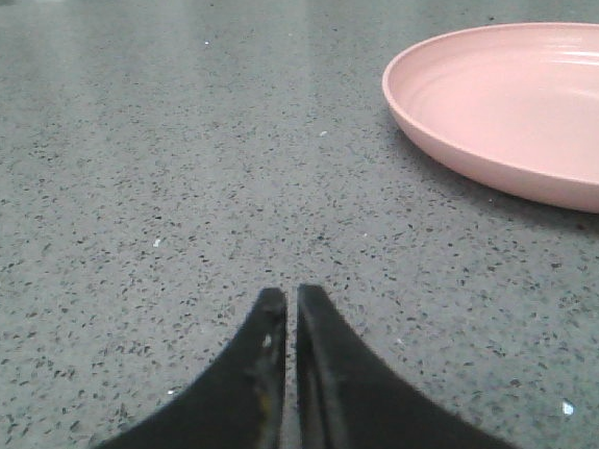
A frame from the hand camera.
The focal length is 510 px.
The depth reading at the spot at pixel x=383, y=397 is 7.0 cm.
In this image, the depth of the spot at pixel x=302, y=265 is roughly 20.2 cm.
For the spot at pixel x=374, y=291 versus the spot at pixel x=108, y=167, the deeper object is the spot at pixel x=108, y=167.
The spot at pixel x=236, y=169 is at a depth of 26.4 cm.
